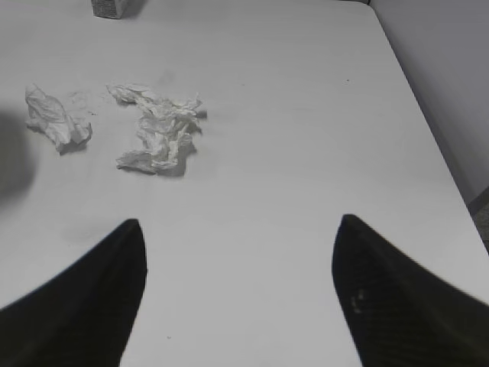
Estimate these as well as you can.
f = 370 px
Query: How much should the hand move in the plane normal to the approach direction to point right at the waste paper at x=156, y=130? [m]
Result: left by 0.085, down by 0.052
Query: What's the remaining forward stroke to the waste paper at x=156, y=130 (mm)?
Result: 277
